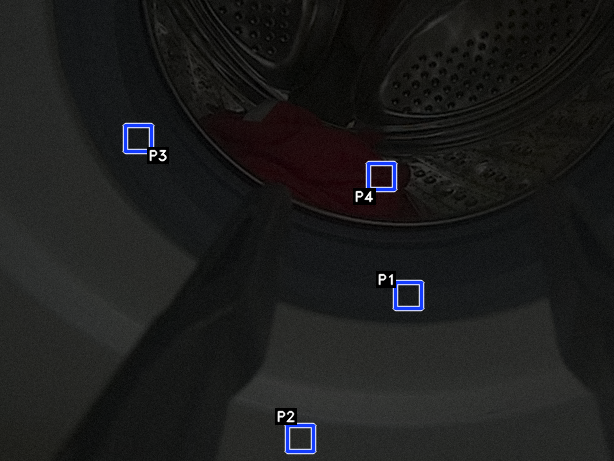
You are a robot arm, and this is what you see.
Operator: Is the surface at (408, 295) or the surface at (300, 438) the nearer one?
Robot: surface at (408, 295)
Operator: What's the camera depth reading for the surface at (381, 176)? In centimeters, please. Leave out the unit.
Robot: 52.9
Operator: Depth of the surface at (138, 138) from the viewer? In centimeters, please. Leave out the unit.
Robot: 35.4
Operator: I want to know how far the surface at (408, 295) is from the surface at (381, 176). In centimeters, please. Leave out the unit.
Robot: 15.8
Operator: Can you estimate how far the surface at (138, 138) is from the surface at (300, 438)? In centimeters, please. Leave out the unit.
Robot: 24.2
